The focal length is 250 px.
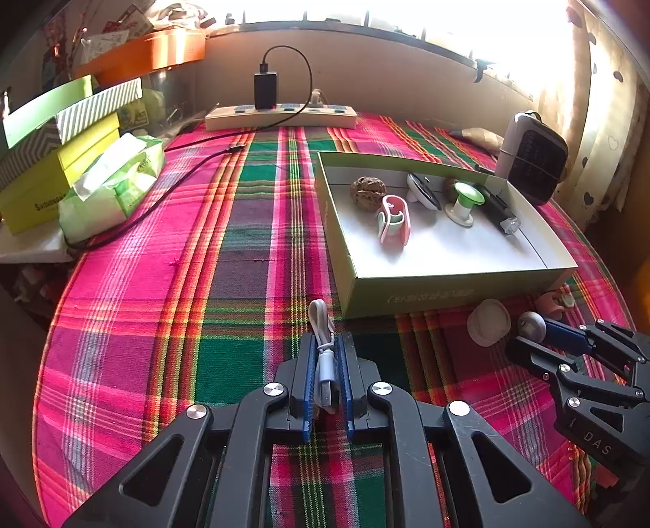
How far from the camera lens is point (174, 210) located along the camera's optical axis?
192 millimetres

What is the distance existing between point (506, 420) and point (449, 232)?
0.162 m

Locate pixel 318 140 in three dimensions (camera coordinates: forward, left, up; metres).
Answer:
(0.307, 0.009, 0.186)

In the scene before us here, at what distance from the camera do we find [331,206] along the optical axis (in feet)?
0.494

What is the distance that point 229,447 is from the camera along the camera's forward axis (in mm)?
51

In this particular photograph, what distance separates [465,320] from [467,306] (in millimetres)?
12

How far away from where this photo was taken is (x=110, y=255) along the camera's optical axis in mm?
152

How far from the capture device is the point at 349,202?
0.689ft

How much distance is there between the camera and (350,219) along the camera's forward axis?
0.640 ft

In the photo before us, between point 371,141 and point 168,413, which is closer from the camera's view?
point 168,413

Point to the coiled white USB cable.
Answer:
[325,366]

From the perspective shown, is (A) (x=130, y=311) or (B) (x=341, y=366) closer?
(B) (x=341, y=366)

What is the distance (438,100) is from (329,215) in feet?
1.904

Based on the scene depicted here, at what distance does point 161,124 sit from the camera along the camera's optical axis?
33.8cm

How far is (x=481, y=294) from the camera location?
0.466 ft

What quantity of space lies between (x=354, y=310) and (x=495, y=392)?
10.4 centimetres

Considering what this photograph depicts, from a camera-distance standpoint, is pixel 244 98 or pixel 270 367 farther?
pixel 244 98

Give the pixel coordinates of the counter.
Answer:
(163, 284)

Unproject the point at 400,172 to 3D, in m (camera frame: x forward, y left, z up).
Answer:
(0.224, -0.074, 0.103)
